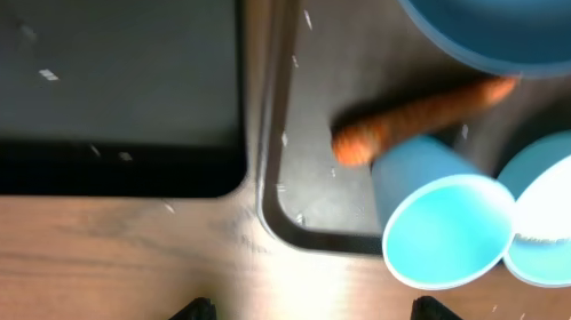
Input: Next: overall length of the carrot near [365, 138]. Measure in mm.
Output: 120 mm
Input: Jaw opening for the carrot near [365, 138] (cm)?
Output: 2.3 cm
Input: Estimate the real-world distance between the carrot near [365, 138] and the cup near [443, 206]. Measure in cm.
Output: 7.2 cm
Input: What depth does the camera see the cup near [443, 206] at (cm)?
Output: 25.5 cm
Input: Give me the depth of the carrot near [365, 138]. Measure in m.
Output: 0.242 m
